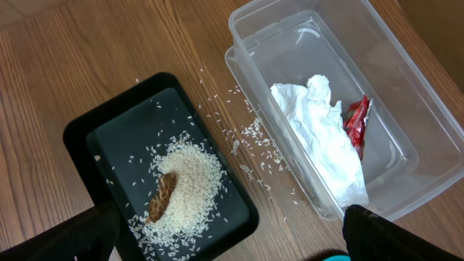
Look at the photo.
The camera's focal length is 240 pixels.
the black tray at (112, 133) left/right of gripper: Left
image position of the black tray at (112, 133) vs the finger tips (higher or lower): Higher
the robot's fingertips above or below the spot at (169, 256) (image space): Above
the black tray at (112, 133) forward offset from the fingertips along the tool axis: 266 mm
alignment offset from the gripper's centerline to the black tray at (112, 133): 194 mm left and 96 mm down
